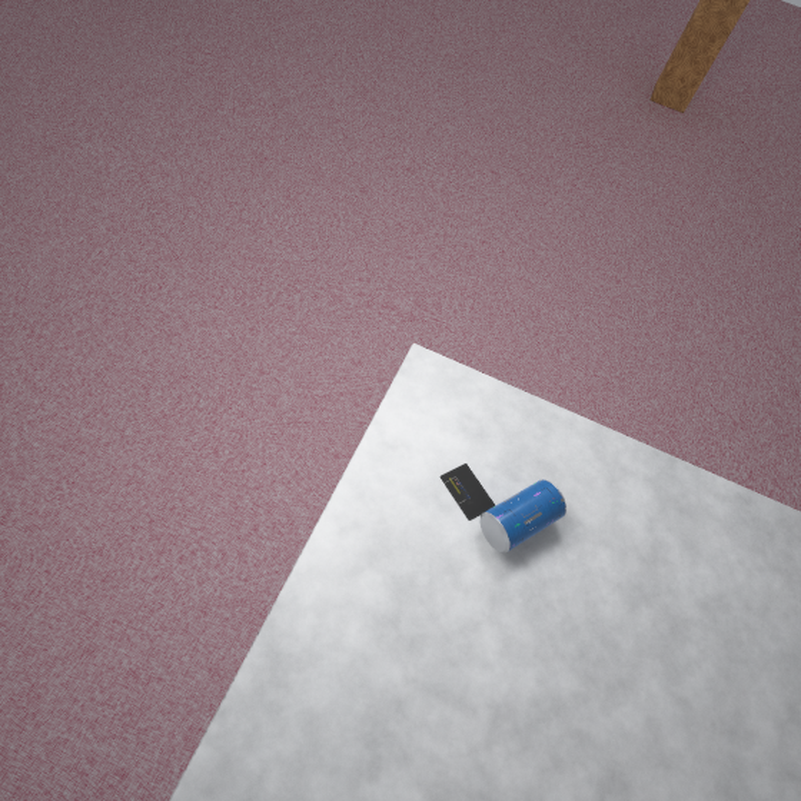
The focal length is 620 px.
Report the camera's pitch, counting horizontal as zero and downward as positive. 56°
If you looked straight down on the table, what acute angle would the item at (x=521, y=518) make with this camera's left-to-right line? 33°
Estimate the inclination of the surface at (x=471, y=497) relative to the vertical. 90°
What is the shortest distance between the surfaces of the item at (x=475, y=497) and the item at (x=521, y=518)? 0.017m
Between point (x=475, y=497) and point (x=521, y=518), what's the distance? 0.099m
